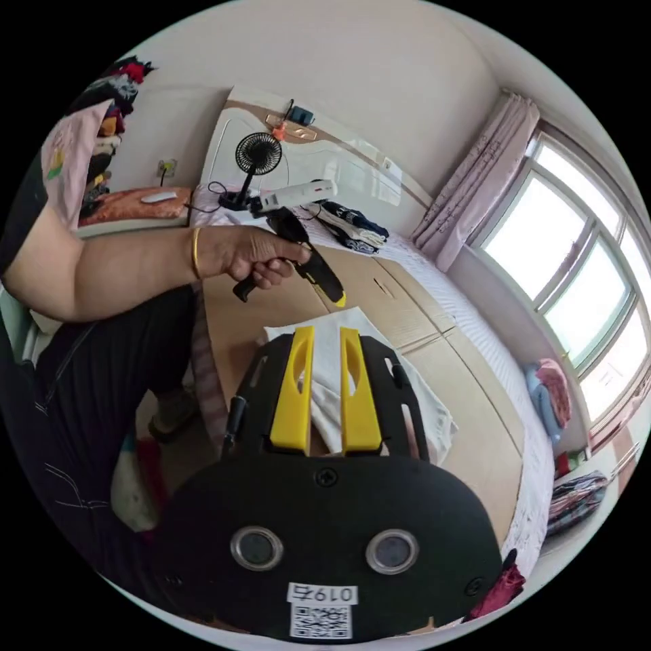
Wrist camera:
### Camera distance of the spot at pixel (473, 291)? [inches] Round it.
About 78in

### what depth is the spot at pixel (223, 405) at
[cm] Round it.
About 28cm

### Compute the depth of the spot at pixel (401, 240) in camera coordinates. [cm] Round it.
About 202cm

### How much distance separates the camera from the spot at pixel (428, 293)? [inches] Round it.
About 45in

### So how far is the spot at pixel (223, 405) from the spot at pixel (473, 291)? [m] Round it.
About 2.75m

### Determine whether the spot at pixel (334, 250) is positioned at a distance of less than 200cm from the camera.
Yes

